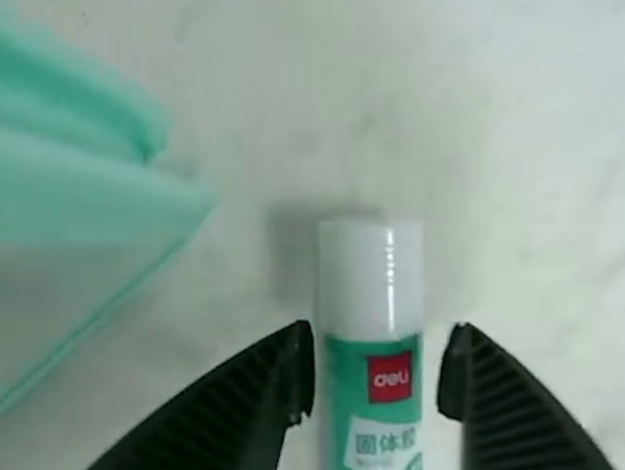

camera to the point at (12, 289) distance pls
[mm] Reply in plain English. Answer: Roughly 165 mm from the viewpoint.
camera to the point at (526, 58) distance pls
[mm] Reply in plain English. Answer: Looks like 161 mm.
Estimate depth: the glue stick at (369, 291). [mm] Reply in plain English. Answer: 141 mm or so.
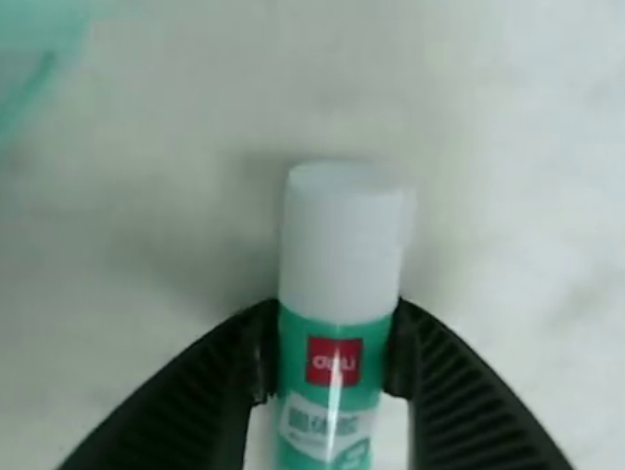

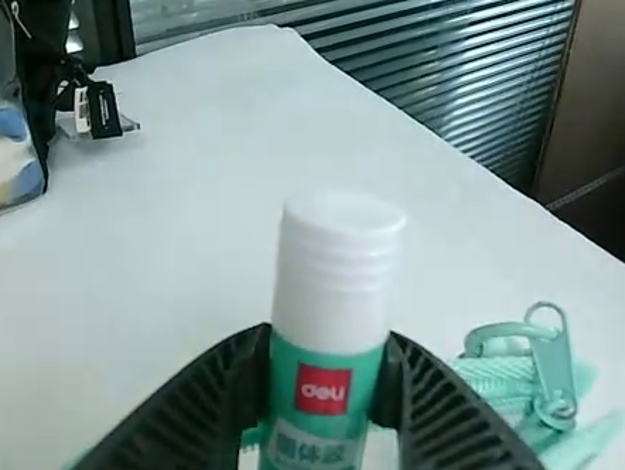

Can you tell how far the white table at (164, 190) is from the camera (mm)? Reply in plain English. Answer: 472 mm or so.
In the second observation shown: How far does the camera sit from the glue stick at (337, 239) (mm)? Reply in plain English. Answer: Its depth is about 117 mm.
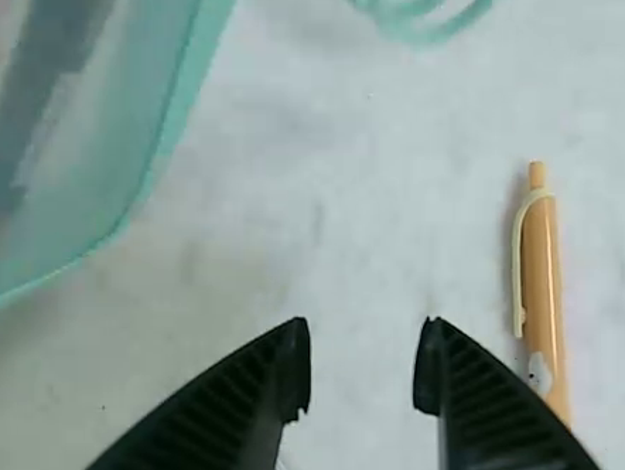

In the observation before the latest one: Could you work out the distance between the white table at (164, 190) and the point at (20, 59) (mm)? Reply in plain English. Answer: 130 mm
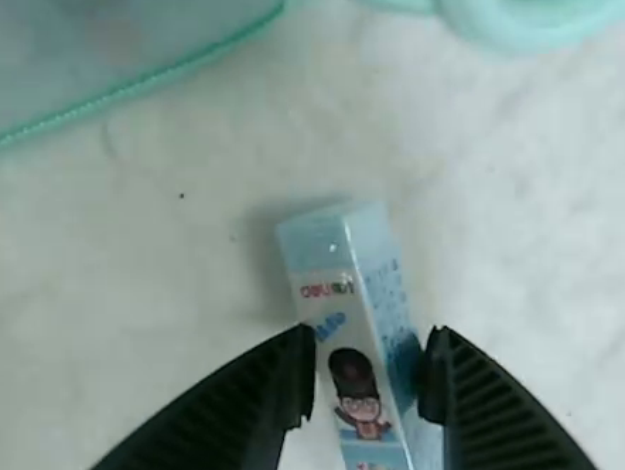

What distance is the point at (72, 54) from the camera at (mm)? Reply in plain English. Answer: It's about 146 mm away.
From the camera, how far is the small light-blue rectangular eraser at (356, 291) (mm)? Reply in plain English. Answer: The camera is 127 mm from the small light-blue rectangular eraser at (356, 291).
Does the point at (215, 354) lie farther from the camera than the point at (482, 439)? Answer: Yes.
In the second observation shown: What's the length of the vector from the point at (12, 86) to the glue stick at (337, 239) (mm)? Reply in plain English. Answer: My estimate is 67 mm.
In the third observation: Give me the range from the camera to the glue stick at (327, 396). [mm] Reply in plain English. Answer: It's roughly 125 mm from the lens.
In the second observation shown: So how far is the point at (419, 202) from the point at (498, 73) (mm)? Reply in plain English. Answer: Best guess: 27 mm.
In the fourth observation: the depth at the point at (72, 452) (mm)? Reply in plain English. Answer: The point at (72, 452) sits about 199 mm away.
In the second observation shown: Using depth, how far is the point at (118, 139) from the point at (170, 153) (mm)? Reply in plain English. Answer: I'd say 10 mm.
